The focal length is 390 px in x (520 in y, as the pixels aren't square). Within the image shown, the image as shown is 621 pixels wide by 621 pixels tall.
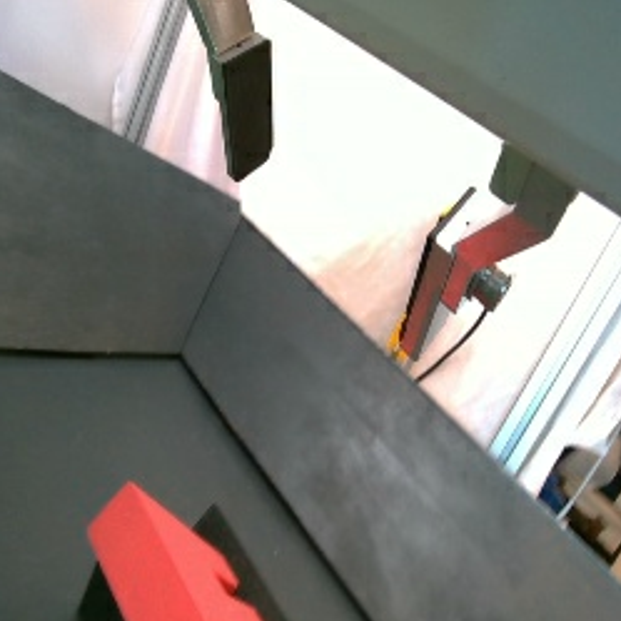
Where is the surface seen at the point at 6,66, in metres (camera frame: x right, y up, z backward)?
(-0.613, 0.370, -0.766)

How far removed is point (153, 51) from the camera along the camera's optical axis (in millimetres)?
919

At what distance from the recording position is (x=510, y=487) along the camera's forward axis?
1.453 feet

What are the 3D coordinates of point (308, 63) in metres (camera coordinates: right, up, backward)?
(-0.005, 0.347, -0.730)

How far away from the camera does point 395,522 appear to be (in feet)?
1.384

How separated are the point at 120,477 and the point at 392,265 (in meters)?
0.444

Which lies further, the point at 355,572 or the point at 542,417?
the point at 542,417

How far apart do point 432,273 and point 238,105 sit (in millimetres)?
84

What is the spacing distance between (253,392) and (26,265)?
0.869 ft

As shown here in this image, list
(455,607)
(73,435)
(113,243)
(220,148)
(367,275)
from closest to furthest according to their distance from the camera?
(73,435), (455,607), (113,243), (367,275), (220,148)

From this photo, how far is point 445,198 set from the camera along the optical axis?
1.952ft

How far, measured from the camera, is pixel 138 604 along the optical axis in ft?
0.514

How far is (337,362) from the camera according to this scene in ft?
1.715

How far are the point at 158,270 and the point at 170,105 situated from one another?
558mm

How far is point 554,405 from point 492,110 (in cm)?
50.8

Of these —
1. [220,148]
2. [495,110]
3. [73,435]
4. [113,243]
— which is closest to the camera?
[495,110]

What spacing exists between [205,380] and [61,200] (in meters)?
0.225

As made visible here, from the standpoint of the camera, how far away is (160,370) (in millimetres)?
489

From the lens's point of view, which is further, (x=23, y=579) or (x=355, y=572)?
(x=355, y=572)

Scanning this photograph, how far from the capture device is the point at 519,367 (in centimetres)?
53.8

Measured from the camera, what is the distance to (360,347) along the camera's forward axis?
534 millimetres

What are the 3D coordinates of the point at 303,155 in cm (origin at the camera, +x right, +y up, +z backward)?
(-1.4, 21.1, -71.2)

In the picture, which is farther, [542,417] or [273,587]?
[542,417]
